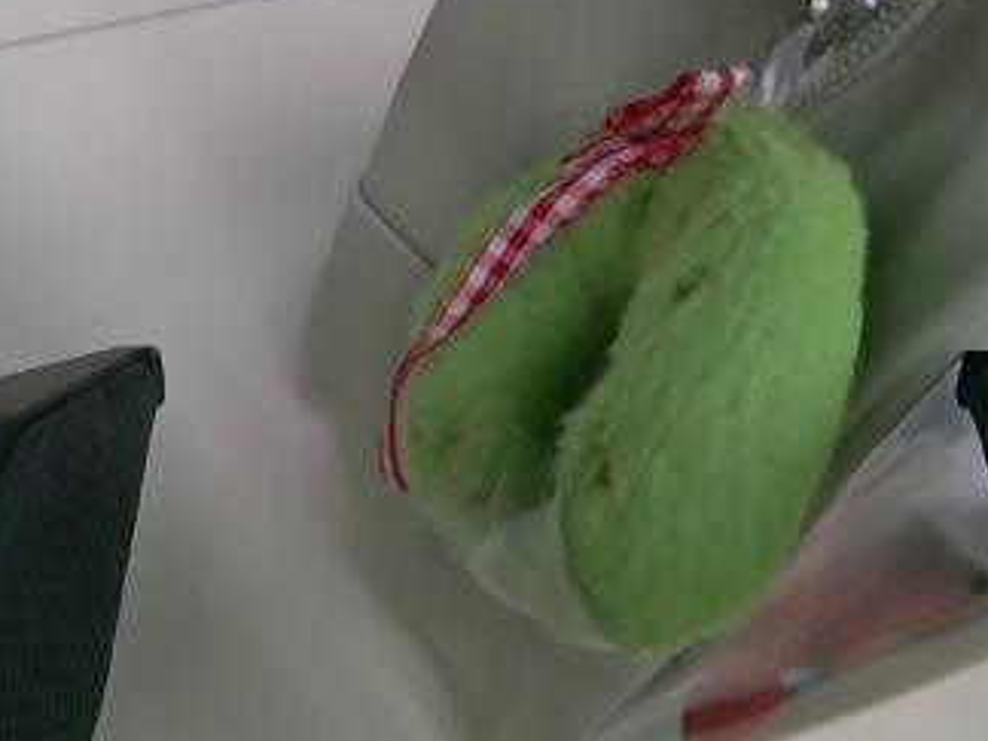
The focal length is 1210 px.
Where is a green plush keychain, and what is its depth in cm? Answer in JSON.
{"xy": [623, 379], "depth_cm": 9.9}
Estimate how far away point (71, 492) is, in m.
0.084
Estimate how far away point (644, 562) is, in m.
0.097
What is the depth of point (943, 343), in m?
0.109
